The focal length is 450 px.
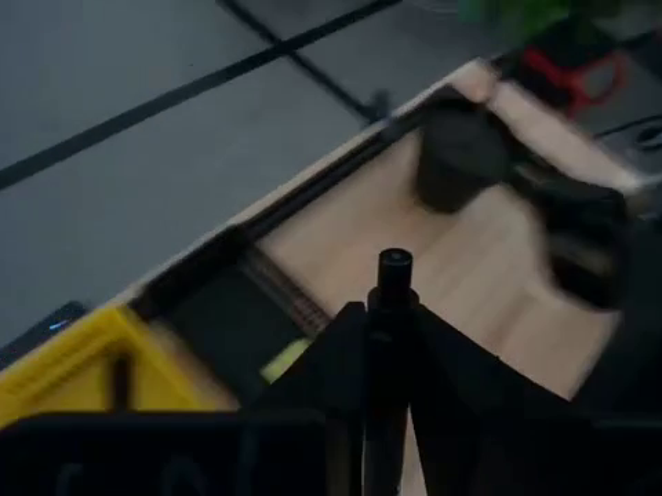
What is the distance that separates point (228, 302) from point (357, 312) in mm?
366

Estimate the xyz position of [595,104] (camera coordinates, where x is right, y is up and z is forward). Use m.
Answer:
(1.218, 0.664, 1.997)

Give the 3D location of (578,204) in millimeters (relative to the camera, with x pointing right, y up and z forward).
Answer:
(95, 17, 166)

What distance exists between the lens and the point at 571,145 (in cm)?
65.1

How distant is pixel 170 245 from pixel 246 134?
0.530 metres

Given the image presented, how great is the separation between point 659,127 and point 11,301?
2652 mm

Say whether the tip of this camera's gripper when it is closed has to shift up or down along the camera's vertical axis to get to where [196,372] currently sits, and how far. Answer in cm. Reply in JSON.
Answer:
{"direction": "down", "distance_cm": 9.3}

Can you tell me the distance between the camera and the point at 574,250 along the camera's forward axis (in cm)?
18.4

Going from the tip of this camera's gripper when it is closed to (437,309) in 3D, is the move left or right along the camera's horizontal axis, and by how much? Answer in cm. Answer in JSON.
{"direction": "right", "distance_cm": 10.2}

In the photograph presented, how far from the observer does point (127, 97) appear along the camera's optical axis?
5.448 ft

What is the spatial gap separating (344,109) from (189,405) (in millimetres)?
1603

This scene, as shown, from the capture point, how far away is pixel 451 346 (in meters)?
0.080

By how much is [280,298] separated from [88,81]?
1626 millimetres

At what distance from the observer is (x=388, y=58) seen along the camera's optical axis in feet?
6.713

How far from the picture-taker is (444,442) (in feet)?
0.235

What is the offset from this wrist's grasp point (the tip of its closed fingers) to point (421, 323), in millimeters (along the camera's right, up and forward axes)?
(4, 5, -18)

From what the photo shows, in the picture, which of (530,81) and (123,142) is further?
(530,81)

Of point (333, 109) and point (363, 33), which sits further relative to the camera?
point (363, 33)

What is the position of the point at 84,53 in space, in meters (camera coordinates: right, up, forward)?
(-0.939, 0.745, 1.740)

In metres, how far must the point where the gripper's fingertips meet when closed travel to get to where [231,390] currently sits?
0.332

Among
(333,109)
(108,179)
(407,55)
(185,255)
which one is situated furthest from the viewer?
(407,55)

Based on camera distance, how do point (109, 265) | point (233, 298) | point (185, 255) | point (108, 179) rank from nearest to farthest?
point (185, 255) < point (233, 298) < point (109, 265) < point (108, 179)

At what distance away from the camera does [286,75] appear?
1.863 m

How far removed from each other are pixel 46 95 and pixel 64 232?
593mm

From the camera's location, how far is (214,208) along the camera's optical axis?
147.2cm

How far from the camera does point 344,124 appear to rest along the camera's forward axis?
177.4cm

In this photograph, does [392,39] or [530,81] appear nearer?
[530,81]
